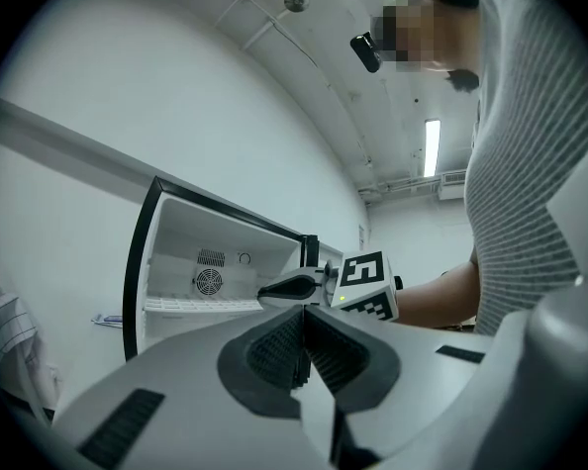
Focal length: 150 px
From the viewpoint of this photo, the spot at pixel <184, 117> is 62.9 cm away.
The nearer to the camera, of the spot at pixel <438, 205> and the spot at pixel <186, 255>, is the spot at pixel <186, 255>.
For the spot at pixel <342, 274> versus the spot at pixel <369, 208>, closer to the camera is the spot at pixel <342, 274>.
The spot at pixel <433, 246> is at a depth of 259.3 cm.
